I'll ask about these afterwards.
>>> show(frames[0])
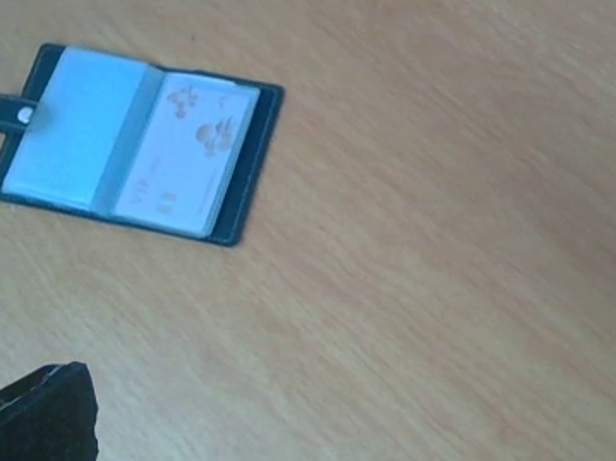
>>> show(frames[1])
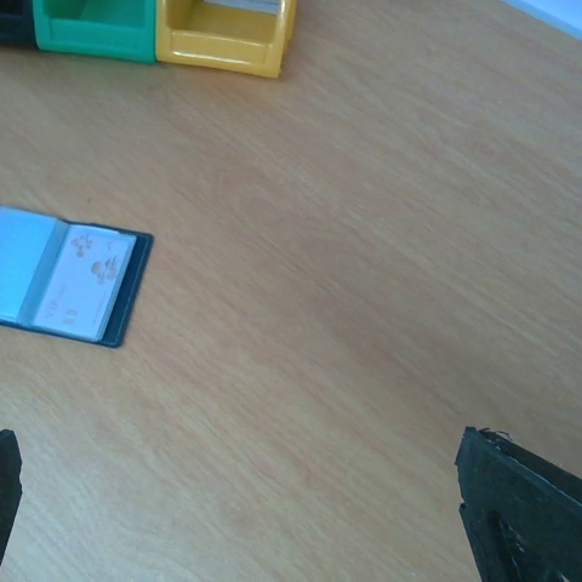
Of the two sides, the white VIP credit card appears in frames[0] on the left.
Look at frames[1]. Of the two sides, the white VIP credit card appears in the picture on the left.
